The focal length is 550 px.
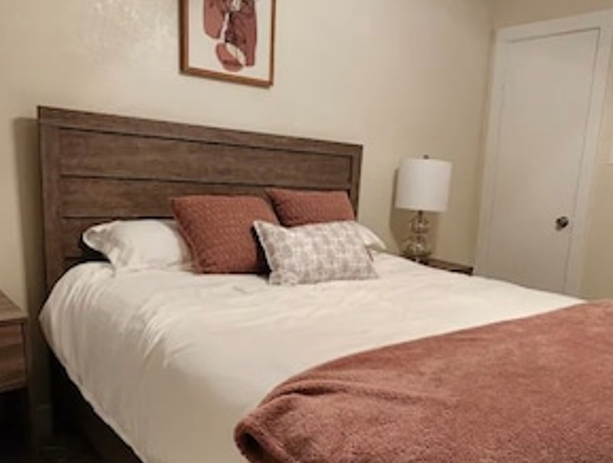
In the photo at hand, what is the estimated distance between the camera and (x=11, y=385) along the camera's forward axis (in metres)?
1.76

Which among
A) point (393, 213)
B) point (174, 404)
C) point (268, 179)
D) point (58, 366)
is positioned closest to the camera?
point (174, 404)

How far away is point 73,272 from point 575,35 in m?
2.91

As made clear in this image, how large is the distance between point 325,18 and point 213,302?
1815 mm

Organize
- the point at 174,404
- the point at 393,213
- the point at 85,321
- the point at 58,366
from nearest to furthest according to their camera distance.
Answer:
the point at 174,404, the point at 85,321, the point at 58,366, the point at 393,213

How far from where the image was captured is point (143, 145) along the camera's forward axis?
2.40m

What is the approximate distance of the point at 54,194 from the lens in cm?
220

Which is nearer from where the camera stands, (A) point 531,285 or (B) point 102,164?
(B) point 102,164

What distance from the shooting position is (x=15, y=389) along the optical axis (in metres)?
1.82

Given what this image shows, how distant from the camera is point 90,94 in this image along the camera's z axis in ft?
7.66

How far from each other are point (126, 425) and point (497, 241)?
2806 mm

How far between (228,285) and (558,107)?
2.39 metres

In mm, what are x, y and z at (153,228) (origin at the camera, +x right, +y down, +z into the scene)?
(-587, 9, 2269)

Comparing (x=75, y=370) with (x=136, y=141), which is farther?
(x=136, y=141)

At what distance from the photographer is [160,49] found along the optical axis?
97.8 inches

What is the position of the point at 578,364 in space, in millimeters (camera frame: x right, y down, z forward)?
(628, 309, 1194)

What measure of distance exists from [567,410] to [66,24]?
217 cm

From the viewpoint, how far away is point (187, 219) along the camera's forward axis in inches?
88.8

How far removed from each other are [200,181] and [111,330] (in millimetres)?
1052

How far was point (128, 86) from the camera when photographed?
2420mm

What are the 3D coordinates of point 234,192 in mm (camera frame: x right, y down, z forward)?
(-318, -157, 2658)

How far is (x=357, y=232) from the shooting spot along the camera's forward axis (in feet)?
7.91

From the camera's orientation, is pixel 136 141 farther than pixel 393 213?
No
